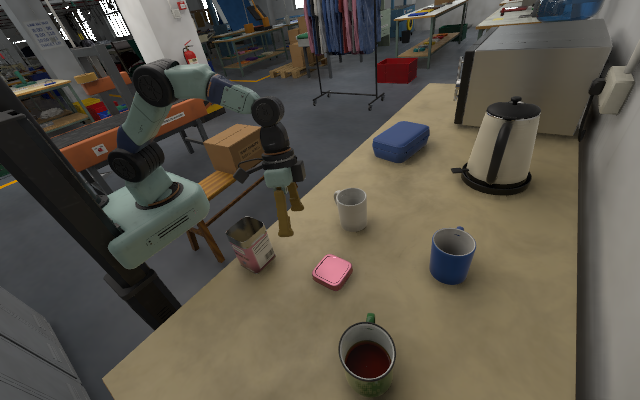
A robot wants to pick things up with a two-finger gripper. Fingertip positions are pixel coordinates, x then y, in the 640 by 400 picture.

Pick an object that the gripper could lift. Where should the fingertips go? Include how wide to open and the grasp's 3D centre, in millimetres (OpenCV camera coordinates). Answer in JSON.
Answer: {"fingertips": [[428, 245], [476, 257]], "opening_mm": 90, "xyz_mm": [271, 107, 560]}

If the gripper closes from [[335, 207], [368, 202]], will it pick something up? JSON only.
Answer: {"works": true}

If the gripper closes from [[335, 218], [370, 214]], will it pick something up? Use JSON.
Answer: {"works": false, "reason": "slips"}

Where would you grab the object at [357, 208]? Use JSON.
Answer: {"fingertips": [[335, 207], [368, 204]]}

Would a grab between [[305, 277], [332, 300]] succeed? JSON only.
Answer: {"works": false, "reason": "slips"}

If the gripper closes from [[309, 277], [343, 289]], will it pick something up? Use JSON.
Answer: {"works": true}

